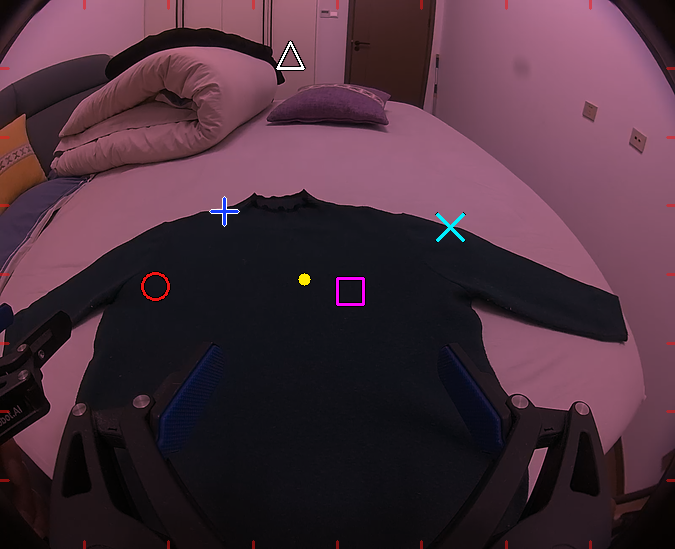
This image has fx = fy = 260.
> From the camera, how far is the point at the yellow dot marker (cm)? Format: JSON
{"answer_cm": 33.1}
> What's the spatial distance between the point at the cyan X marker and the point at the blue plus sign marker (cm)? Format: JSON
{"answer_cm": 40.1}
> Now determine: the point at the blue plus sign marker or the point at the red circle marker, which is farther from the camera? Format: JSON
{"answer": "point at the blue plus sign marker"}
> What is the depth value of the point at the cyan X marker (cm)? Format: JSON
{"answer_cm": 41.8}
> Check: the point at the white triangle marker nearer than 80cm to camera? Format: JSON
{"answer": false}
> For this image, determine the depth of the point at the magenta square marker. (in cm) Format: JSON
{"answer_cm": 31.9}
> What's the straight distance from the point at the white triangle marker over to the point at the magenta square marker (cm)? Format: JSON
{"answer_cm": 243.9}
